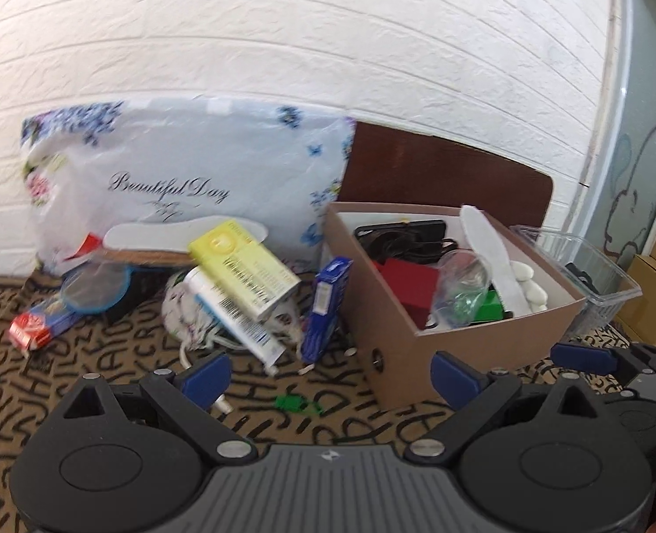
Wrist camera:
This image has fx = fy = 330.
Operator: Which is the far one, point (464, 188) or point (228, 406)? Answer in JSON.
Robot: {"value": "point (464, 188)"}
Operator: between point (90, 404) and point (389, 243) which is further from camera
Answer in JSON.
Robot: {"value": "point (389, 243)"}
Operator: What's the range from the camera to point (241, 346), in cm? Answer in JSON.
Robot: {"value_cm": 34.8}
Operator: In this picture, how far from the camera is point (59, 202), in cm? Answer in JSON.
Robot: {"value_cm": 34.7}
